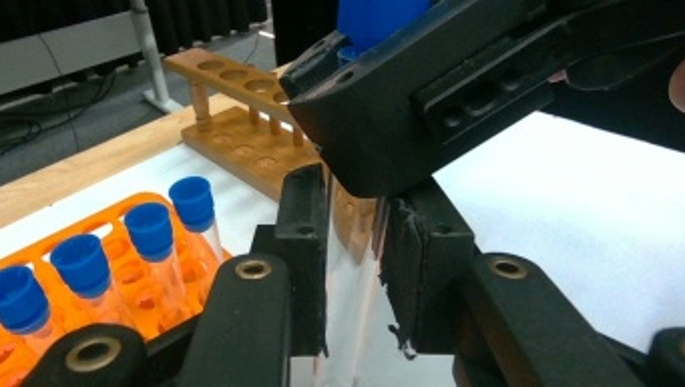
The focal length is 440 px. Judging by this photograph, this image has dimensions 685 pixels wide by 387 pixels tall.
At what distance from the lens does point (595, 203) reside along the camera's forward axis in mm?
346

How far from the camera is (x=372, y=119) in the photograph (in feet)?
0.241

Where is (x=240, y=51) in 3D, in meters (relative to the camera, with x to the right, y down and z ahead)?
(-0.557, -0.773, 2.319)

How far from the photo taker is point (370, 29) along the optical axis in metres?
0.082

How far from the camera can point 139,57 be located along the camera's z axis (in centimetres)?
208.3

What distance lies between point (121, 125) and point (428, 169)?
185.7cm

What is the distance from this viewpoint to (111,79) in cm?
199.1

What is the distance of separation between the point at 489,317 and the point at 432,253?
0.013 metres

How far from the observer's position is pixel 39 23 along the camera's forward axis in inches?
64.12

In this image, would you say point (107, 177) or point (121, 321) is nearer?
point (121, 321)

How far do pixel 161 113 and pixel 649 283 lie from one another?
5.855ft

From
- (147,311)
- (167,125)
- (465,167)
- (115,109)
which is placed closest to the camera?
(147,311)

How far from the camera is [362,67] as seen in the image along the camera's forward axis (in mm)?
74

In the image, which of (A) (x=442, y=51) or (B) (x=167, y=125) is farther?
(B) (x=167, y=125)

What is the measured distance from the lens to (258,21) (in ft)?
8.472

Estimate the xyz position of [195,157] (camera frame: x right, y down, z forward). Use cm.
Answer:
(-13.5, -3.3, 39.3)

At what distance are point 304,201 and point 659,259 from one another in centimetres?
30.8

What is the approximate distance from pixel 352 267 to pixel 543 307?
0.037 meters

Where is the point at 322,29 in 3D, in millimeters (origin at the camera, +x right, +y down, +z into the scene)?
(-66, -530, 1394)

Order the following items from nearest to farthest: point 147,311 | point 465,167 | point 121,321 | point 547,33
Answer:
point 547,33
point 121,321
point 147,311
point 465,167

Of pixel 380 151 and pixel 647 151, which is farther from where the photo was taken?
pixel 647 151

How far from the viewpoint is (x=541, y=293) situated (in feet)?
0.221

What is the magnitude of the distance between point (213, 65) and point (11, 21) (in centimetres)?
173.1
